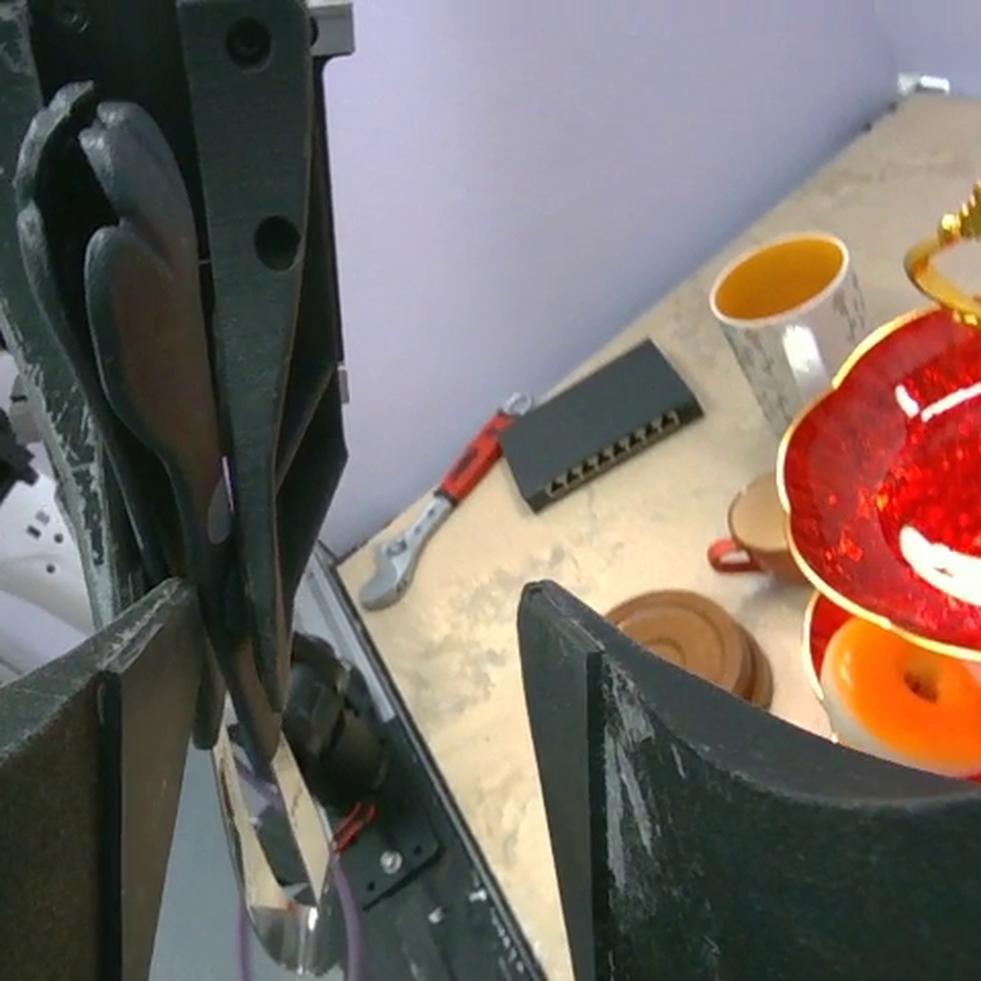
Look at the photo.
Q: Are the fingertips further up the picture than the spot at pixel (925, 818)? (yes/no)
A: Yes.
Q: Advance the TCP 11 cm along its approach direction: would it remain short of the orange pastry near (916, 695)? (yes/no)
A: No.
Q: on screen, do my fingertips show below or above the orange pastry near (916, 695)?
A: Above.
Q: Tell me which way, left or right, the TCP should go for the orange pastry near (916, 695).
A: Right.
